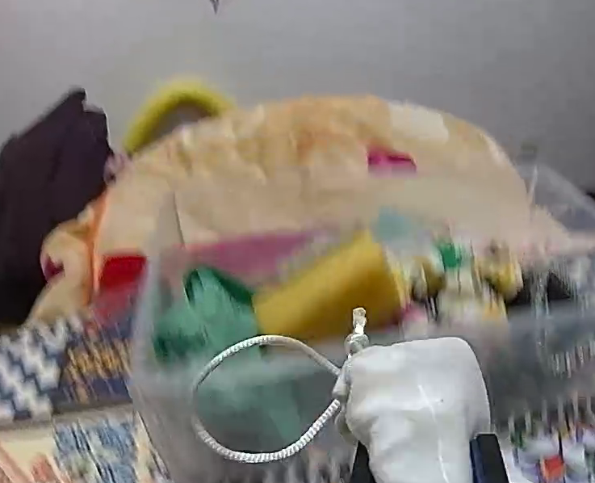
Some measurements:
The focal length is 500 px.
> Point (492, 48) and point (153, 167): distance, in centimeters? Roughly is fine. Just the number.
132
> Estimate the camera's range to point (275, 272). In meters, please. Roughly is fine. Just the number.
0.33
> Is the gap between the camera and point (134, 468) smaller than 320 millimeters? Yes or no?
yes
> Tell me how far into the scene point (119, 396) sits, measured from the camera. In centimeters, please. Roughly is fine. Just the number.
26
